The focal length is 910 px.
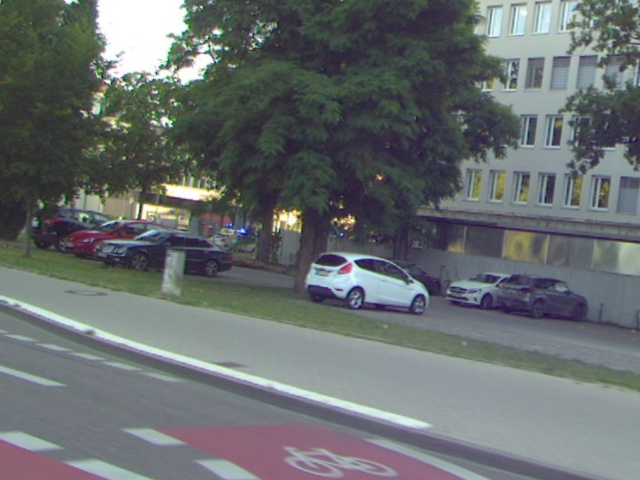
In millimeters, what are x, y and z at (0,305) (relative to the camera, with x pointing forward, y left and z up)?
(15614, 4991, -1021)

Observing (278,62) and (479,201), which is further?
(479,201)

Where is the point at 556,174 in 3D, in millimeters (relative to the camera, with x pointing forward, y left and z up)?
(49925, -13281, 3619)

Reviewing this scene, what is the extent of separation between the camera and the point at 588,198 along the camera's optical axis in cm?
4821

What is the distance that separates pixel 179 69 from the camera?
48433 millimetres

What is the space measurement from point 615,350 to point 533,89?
3128 centimetres

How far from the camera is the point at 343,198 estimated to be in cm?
2820

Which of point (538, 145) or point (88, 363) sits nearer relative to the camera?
point (88, 363)

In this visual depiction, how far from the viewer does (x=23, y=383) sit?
8803mm

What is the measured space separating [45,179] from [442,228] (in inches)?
914

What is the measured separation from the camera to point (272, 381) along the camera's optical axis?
1029 centimetres

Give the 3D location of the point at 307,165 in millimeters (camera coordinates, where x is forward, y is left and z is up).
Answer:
(25479, 274, 1948)

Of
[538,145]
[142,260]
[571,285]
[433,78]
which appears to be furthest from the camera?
[538,145]

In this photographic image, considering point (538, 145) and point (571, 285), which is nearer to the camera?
point (571, 285)

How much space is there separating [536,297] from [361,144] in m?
11.2

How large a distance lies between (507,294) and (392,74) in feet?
40.2

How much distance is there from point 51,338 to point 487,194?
1700 inches

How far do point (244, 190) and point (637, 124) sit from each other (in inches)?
538

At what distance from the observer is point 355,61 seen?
2969cm

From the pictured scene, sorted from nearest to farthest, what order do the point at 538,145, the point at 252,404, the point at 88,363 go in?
the point at 252,404 < the point at 88,363 < the point at 538,145

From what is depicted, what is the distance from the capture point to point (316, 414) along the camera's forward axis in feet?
30.2

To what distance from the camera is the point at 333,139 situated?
1017 inches

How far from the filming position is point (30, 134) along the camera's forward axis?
25.9 m
